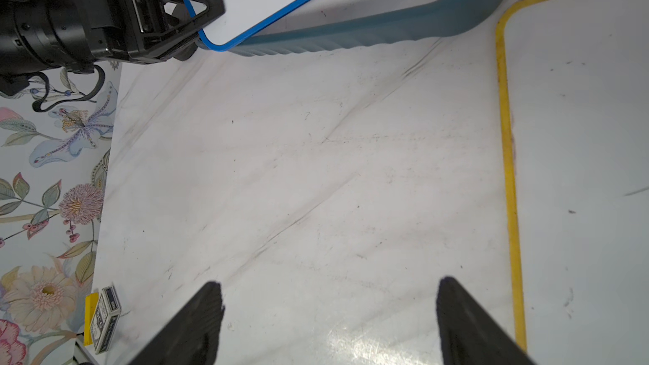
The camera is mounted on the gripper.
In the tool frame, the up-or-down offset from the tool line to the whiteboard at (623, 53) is 5.8 centimetres up.
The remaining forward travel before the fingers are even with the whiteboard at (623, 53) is 11.5 centimetres.
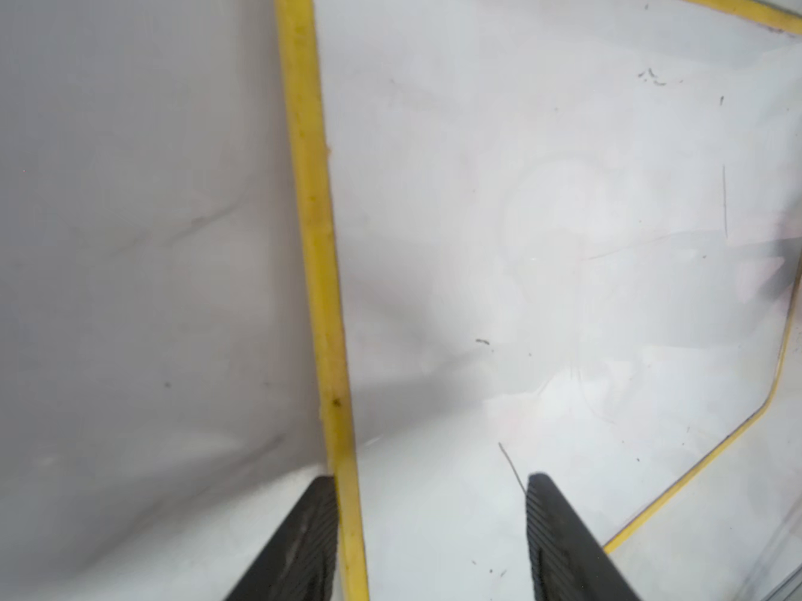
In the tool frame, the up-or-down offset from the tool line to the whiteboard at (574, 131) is 7.0 centimetres up.
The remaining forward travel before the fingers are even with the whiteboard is 5.6 centimetres.
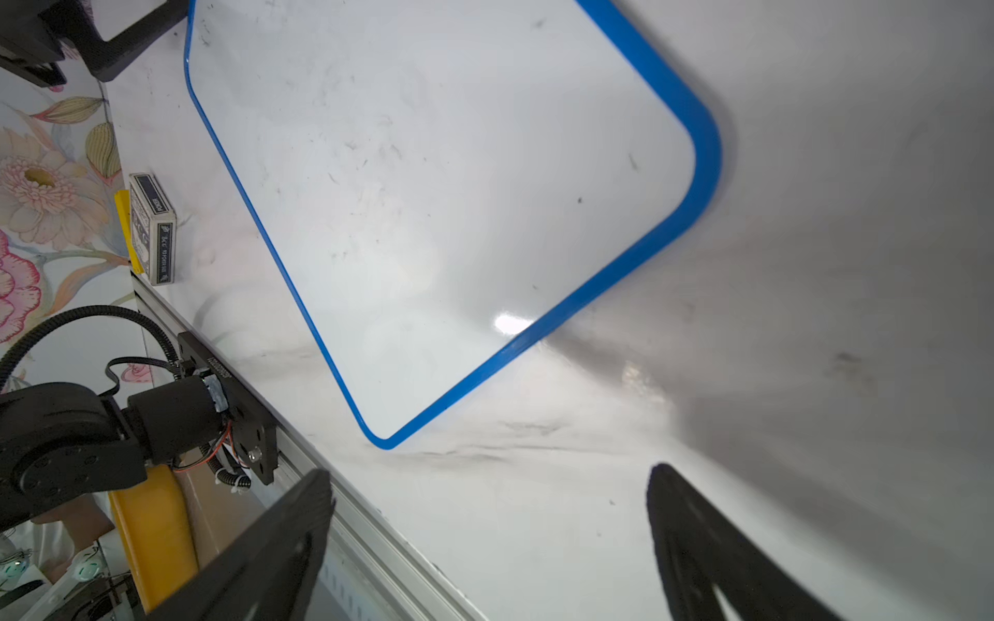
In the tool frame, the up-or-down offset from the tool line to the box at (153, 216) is 0.6 centimetres up.
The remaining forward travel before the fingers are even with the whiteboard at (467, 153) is 7.9 centimetres.
